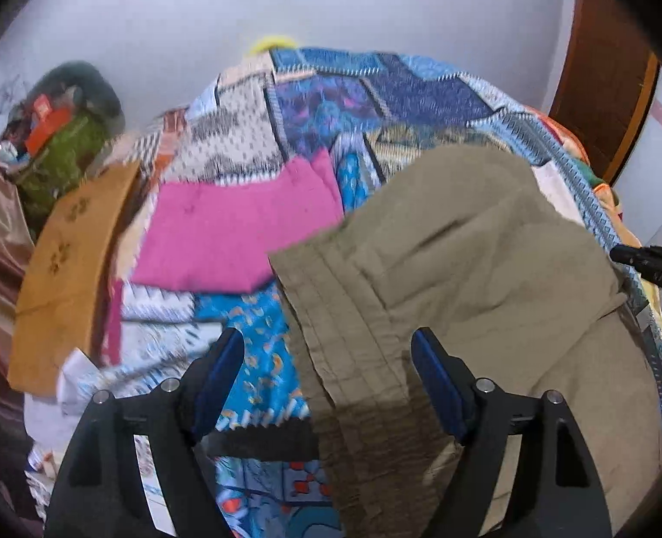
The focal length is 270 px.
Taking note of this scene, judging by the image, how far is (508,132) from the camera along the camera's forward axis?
34.0cm

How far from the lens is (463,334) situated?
0.138 metres

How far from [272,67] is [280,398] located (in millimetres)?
576

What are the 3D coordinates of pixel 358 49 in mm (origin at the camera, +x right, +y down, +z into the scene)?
(147, -1130, 1018)

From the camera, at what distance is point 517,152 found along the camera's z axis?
1.005 feet

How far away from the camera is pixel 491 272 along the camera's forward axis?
0.481 ft

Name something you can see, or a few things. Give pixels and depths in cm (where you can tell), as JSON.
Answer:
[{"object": "wooden door", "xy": [602, 80]}, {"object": "patchwork bedspread", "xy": [257, 330], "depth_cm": 21.5}, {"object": "wooden board", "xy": [67, 265]}, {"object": "folded pink garment", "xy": [235, 231], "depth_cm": 28.3}]

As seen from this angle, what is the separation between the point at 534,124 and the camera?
1.103ft

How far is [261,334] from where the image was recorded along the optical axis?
8.21 inches

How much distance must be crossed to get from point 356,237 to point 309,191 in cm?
11.2

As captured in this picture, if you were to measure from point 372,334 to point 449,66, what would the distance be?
628 millimetres

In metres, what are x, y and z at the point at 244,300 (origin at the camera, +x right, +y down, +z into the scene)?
(-0.086, 0.032, 0.255)

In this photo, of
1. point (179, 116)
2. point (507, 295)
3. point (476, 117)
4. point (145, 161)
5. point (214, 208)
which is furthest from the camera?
point (179, 116)

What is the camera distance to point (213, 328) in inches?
9.23

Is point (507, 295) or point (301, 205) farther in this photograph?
point (301, 205)

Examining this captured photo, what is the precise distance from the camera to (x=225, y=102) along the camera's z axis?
0.416 m

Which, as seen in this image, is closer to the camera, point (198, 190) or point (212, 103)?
point (198, 190)

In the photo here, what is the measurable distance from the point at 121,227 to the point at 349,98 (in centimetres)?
48.1
